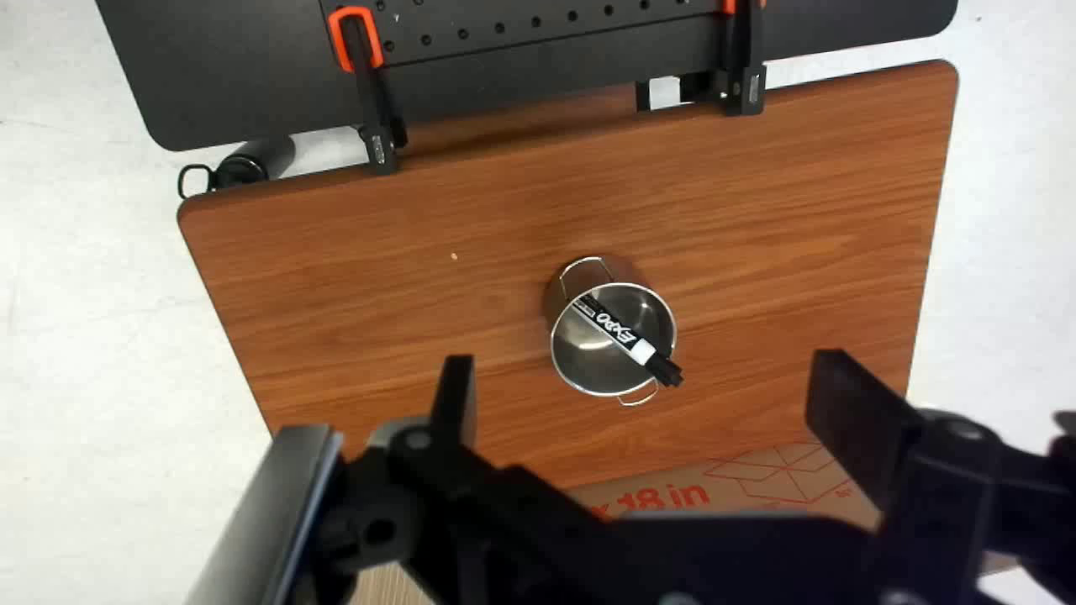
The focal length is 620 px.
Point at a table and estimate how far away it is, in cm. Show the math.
Pixel: (353, 277)
Edges: (242, 369), (930, 242)
Span in pixels = √((930 - 242)² + (369 - 242)²) = 700 px
Physical span ≈ 59.8 cm
Distance from the camera = focal length × physical span / span in pixels = 620 × 59.8 / 700 = 53.0 cm
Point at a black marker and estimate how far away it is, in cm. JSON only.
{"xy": [618, 330], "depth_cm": 47.2}
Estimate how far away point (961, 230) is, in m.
1.441
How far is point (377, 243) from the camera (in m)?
0.476
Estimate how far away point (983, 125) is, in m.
1.329
